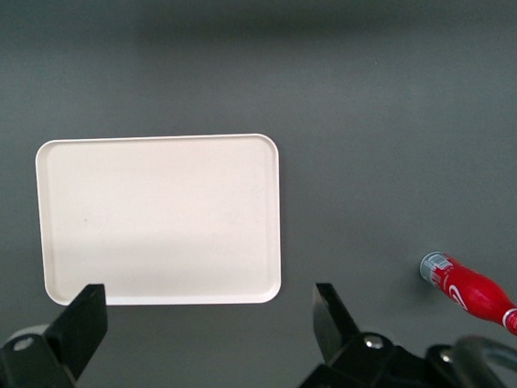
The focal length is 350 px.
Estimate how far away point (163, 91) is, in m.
0.55
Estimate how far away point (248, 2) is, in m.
0.54
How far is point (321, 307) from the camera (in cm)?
12.3
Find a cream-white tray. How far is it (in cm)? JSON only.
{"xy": [159, 218], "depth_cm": 56.1}
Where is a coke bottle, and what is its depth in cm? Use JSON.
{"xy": [471, 288], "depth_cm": 44.5}
